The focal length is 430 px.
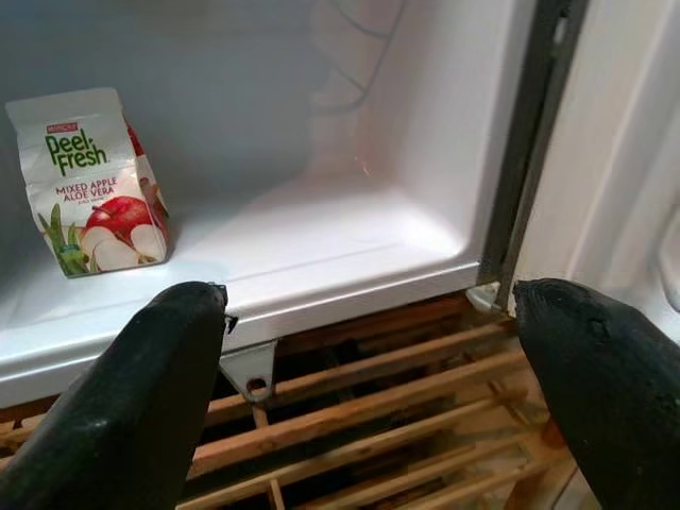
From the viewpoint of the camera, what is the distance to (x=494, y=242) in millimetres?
301

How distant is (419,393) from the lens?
269 millimetres

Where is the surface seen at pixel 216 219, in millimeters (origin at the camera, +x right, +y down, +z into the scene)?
(-106, -28, 364)

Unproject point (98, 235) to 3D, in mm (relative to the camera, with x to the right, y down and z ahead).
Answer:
(-162, -11, 284)

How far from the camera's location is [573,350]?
7.6cm

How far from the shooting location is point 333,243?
0.33m

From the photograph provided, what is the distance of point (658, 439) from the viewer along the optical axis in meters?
0.06

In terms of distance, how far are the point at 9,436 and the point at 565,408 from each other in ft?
0.95

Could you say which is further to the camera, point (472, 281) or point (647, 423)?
point (472, 281)

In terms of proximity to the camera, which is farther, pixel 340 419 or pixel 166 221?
pixel 166 221

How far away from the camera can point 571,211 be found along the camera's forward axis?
0.22 meters

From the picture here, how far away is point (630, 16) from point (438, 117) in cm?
15.2

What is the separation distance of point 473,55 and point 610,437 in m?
0.25

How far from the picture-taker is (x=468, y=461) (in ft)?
1.36

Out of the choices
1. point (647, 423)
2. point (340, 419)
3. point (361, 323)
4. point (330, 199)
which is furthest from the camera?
point (330, 199)

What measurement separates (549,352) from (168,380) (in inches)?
2.78

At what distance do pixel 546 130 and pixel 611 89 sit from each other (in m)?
0.04

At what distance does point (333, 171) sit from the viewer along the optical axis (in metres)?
0.44

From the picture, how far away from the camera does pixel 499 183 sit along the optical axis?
0.907 feet

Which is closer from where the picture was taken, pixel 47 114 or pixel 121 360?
pixel 121 360

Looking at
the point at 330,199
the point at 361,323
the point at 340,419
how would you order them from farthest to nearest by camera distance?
the point at 330,199 > the point at 361,323 > the point at 340,419

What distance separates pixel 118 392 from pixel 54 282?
28.1cm

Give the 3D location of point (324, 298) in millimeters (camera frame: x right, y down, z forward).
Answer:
(-11, 31, 289)
